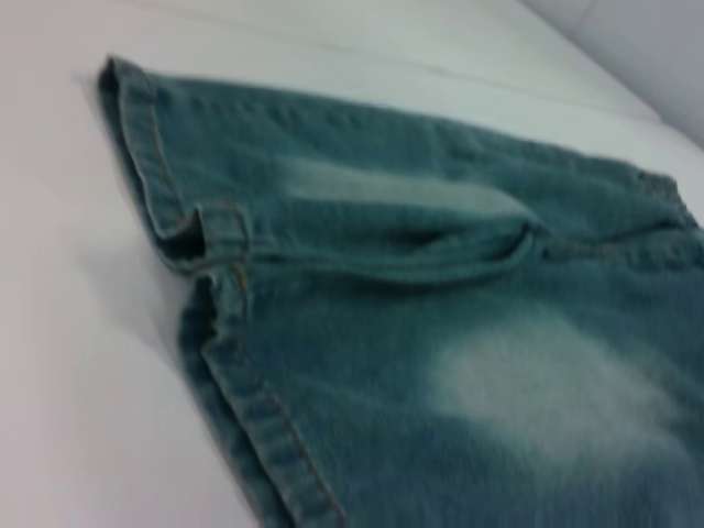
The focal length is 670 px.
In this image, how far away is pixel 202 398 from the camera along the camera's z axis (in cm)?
23.6

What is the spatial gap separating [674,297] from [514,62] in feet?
1.446

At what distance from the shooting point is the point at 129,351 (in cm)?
23.8

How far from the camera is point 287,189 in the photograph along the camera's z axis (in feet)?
1.177

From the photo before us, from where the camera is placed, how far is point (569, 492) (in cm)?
27.6

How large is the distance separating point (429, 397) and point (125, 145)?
0.620 feet

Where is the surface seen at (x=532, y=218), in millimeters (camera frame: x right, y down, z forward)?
(115, -30, 412)

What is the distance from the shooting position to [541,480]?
0.275 m

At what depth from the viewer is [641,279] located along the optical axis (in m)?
0.455

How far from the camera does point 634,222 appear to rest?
49.8 centimetres

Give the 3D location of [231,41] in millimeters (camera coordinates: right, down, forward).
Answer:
(-81, -161, 480)

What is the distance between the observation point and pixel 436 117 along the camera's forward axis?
519 mm

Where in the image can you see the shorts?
(440, 329)

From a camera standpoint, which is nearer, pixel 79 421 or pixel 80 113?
pixel 79 421

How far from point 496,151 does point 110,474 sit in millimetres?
396

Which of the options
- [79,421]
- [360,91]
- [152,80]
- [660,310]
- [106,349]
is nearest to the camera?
[79,421]

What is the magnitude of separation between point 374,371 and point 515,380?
0.261ft

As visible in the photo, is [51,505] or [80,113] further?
[80,113]
